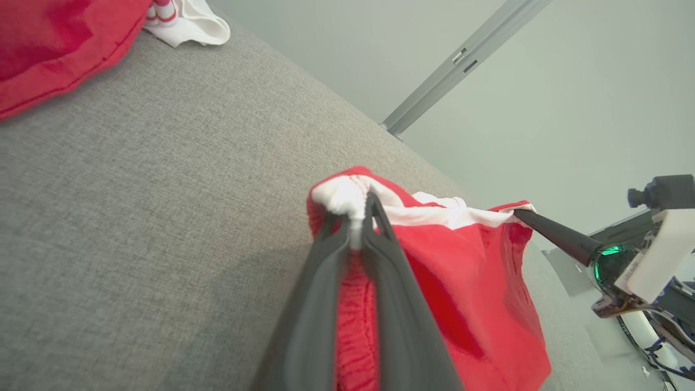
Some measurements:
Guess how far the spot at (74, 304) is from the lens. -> roughly 9.6 cm
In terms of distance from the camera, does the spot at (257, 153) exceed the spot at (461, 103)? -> no
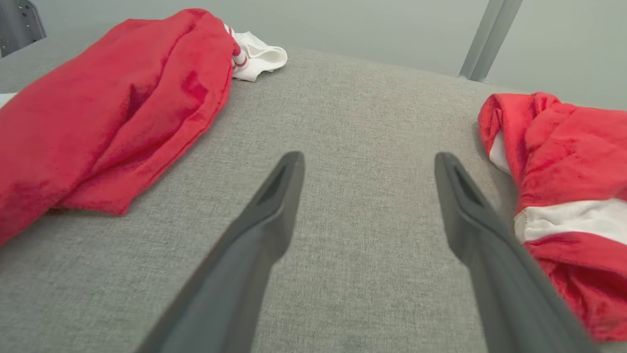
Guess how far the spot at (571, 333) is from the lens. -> roughly 5.0 cm
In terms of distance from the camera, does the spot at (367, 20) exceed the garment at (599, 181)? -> yes
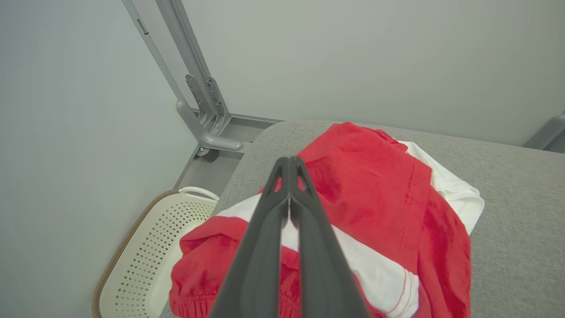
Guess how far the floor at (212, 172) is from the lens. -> roughly 77.8 cm
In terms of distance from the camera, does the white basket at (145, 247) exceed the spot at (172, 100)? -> no
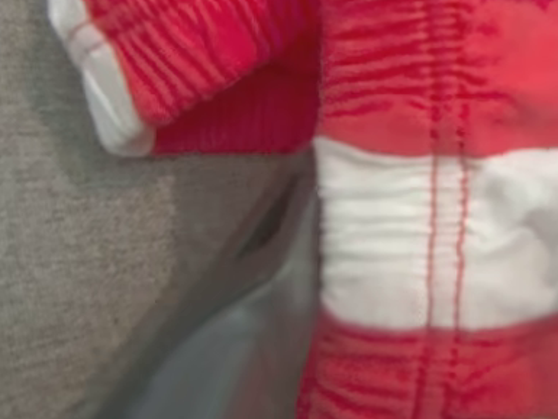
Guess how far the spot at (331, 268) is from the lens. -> roughly 9.6 cm
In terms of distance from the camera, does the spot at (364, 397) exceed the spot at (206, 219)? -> no
